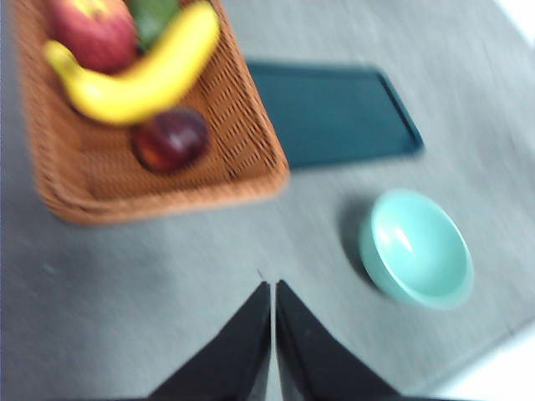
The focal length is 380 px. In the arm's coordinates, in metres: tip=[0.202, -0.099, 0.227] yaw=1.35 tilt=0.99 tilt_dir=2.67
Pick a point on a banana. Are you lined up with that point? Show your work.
Banana: pixel (143, 75)
Where the gripper would land if lowered straight down: (176, 385)
Offset right in the image: about -0.074 m
Offset up in the image: about 0.243 m
Image right, in the arm's axes = (cos(yaw), sin(yaw)) = (cos(1.35), sin(1.35)) = (0.219, 0.976)
Image up, in the arm's axes = (-sin(yaw), cos(yaw)) = (-0.976, 0.219)
Move = offset right * image right + offset up * image up = -0.074 * (0.219, 0.976) + 0.243 * (-0.976, 0.219) = (-0.253, -0.019) m
Target = tip + move = (0.202, -0.099) + (-0.253, -0.019) = (-0.051, -0.118) m
Length of the move = sqrt((-0.253)^2 + (-0.019)^2) = 0.254 m
Lined up (within 0.02 m)? 0.254 >= 0.02, so no
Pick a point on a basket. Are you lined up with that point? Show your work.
Basket: pixel (252, 142)
Where the gripper would land if lowered straight down: (176, 385)
Offset right in the image: about 0.034 m
Offset up in the image: about 0.208 m
Image right, in the arm's axes = (cos(yaw), sin(yaw)) = (cos(1.35), sin(1.35)) = (0.219, 0.976)
Image up, in the arm's axes = (-sin(yaw), cos(yaw)) = (-0.976, 0.219)
Move = offset right * image right + offset up * image up = 0.034 * (0.219, 0.976) + 0.208 * (-0.976, 0.219) = (-0.196, 0.079) m
Target = tip + move = (0.202, -0.099) + (-0.196, 0.079) = (0.006, -0.020) m
Length of the move = sqrt((-0.196)^2 + 0.079^2) = 0.211 m
Lined up (within 0.02 m)? 0.211 >= 0.02, so no
